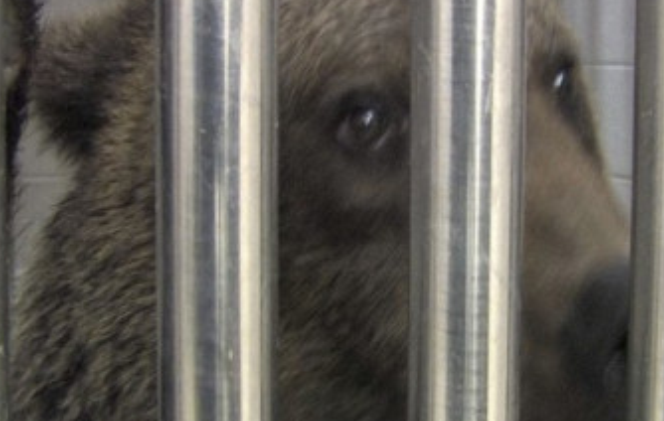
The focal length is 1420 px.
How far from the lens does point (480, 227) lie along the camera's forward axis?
0.74 m

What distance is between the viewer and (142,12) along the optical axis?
167 centimetres

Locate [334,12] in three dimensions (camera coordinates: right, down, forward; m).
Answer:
(0.00, -0.21, 1.51)

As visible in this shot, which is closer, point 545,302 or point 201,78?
point 201,78

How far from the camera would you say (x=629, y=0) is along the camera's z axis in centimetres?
283

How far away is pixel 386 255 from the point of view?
4.52ft

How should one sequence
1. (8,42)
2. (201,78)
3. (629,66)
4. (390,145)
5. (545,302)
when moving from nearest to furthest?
(201,78), (8,42), (545,302), (390,145), (629,66)

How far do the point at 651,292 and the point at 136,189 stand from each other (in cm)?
82

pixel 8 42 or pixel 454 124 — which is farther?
pixel 8 42

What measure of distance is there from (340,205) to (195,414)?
714mm

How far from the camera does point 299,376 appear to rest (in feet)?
4.66

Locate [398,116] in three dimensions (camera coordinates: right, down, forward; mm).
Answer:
(66, -94, 1419)

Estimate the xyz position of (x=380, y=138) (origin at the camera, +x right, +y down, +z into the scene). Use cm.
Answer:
(5, -7, 142)

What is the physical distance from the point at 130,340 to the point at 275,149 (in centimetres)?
76

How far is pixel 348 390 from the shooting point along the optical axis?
1402 mm

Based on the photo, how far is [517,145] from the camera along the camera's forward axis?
76 centimetres

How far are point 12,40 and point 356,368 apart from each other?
61 centimetres

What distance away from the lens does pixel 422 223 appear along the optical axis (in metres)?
0.76

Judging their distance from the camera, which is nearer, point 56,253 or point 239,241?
point 239,241

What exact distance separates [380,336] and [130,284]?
287 mm

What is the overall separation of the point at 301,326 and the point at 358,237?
106mm

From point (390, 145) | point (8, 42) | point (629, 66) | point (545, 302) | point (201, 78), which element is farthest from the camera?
point (629, 66)

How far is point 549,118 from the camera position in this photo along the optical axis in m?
1.48
